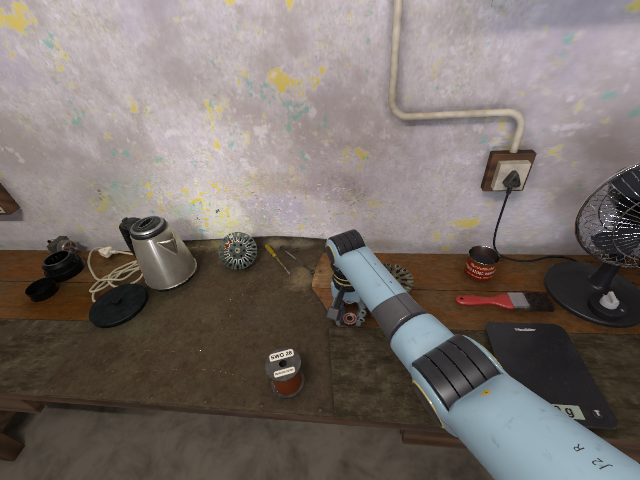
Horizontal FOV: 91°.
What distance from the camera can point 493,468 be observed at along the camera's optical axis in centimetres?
26.7

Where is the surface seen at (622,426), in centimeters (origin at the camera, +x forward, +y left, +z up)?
(56.5, -54.6, -33.7)

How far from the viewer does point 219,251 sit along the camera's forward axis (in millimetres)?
945

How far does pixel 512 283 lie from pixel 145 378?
0.940 metres

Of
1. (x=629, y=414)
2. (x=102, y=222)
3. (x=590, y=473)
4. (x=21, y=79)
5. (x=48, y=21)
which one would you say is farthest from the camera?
(x=102, y=222)

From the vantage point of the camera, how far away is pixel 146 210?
102.2 cm

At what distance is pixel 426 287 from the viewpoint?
852 mm

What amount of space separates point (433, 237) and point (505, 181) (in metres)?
0.264

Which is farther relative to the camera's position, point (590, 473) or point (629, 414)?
point (629, 414)

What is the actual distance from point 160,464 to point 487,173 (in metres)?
1.561

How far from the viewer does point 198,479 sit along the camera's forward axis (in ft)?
3.911

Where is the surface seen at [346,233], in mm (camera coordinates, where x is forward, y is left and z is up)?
(624, -53, 13)

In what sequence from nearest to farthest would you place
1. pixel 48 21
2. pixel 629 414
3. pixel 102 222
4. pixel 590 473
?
pixel 590 473 → pixel 629 414 → pixel 48 21 → pixel 102 222

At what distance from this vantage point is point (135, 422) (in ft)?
4.502

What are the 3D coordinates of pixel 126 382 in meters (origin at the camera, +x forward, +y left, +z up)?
(0.704, 0.435, -0.320)

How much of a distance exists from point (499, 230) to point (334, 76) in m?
0.647

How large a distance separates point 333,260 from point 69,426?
5.162 feet

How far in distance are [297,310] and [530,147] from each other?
0.711m

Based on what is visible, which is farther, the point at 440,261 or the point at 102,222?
the point at 102,222

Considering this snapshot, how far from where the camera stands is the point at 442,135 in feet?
2.538

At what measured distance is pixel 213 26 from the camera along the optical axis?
676 mm

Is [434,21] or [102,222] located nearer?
[434,21]

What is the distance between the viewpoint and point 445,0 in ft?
1.999
